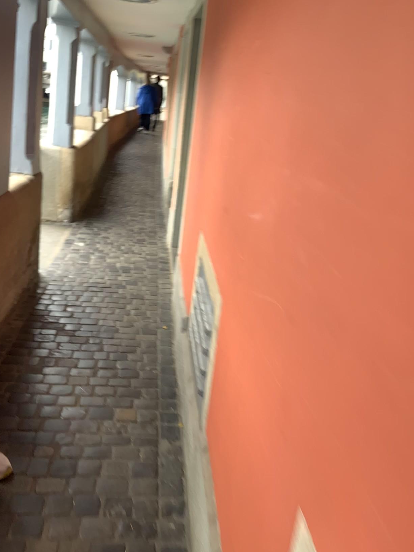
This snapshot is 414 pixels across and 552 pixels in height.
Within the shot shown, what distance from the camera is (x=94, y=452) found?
206 centimetres

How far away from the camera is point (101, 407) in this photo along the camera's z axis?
7.75 ft

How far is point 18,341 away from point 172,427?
3.58 ft

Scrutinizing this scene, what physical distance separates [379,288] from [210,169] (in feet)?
5.88

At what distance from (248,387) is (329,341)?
0.50m

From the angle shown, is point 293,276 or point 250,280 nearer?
point 293,276

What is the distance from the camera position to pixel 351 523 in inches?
23.3

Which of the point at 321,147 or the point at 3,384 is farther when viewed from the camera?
the point at 3,384

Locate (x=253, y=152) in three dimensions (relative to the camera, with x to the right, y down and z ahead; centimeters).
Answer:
(11, -30, 132)

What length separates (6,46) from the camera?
7.80ft

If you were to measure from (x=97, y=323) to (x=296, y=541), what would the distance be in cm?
257

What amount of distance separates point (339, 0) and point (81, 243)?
164 inches

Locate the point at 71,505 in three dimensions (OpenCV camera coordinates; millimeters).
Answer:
(-443, 750, 1794)

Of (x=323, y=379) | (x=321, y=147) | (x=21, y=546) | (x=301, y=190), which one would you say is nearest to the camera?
(x=323, y=379)

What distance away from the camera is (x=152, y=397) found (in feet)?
8.14

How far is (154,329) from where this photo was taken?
320 cm

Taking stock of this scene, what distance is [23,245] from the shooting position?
11.0 ft

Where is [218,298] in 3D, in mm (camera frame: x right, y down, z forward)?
(36, 73, 1743)

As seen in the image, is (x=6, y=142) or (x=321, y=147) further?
(x=6, y=142)

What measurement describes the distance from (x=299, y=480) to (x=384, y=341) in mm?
335

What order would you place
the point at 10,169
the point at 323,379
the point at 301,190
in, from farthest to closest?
the point at 10,169 > the point at 301,190 > the point at 323,379

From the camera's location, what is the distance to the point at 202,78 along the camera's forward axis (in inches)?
104

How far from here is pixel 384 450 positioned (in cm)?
52
